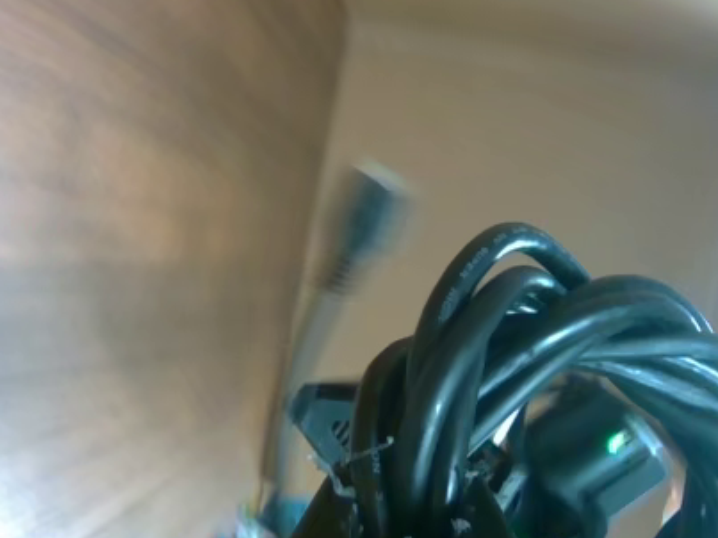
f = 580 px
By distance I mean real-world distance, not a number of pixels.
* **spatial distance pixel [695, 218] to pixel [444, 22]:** 18.8 inches
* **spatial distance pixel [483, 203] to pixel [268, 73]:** 15.5 inches
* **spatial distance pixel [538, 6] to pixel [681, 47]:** 8.4 inches
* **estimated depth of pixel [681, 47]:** 30.3 inches
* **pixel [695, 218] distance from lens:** 32.9 inches
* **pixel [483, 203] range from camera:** 35.3 inches
